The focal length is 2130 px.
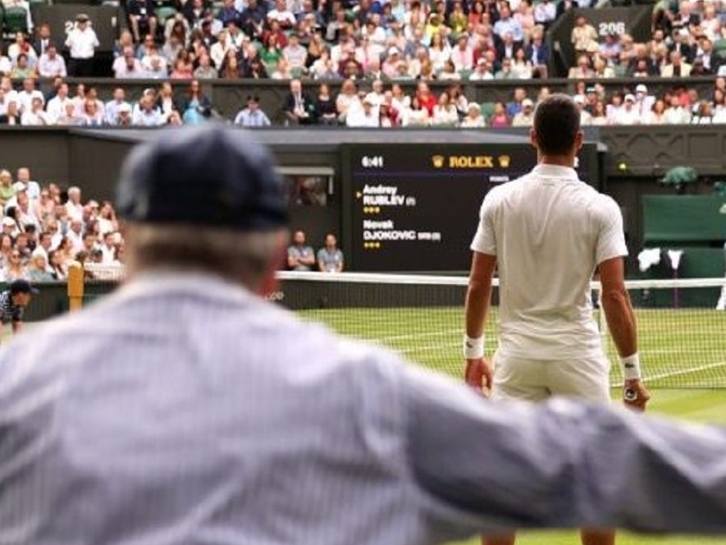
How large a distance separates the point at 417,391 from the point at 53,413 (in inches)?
20.6

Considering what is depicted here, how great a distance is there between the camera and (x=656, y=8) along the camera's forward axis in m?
44.0

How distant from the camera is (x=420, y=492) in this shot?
3.14 m

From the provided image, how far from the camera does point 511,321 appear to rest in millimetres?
9282

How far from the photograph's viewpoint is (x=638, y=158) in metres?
41.2

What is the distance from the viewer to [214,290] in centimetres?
315

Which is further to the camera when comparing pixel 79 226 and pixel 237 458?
pixel 79 226

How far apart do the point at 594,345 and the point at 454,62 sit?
35.3 meters

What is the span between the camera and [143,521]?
2952 millimetres

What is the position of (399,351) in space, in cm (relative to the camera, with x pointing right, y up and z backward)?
(46, -99, -2666)

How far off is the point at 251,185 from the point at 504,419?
0.51m

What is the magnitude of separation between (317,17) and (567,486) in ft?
143

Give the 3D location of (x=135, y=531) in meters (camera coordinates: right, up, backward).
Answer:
(-0.31, -0.35, -2.94)

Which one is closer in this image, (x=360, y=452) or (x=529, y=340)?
(x=360, y=452)

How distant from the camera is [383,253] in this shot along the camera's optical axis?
38577 millimetres

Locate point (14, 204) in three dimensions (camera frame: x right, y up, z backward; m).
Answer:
(-5.98, 1.16, -37.05)

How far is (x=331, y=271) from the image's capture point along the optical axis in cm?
3860

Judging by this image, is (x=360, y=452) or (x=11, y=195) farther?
(x=11, y=195)

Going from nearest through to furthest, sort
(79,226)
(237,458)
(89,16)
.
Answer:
(237,458)
(79,226)
(89,16)

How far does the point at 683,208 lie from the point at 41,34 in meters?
13.3

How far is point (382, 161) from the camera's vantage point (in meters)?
38.6

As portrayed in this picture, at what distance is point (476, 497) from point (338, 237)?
36.3m

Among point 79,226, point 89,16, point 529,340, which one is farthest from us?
point 89,16
